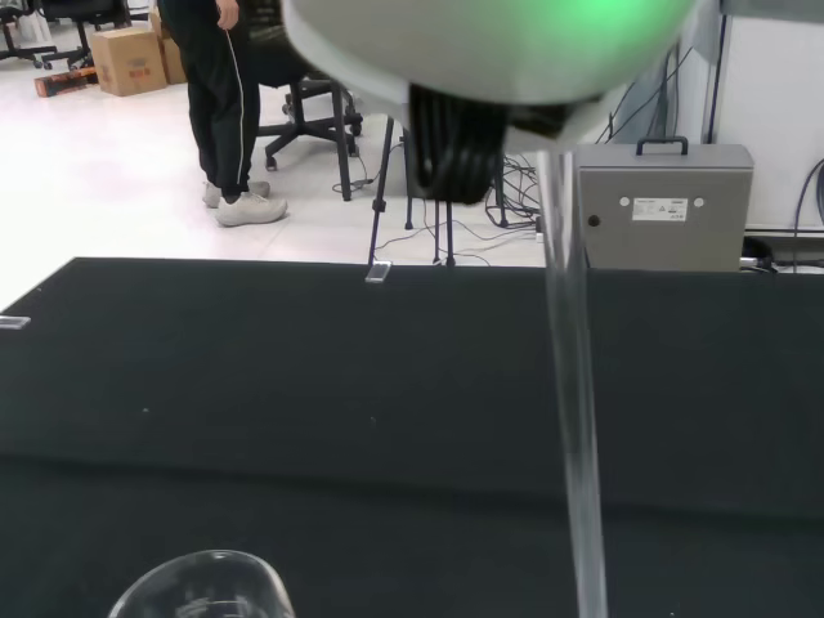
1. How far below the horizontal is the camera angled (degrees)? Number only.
27
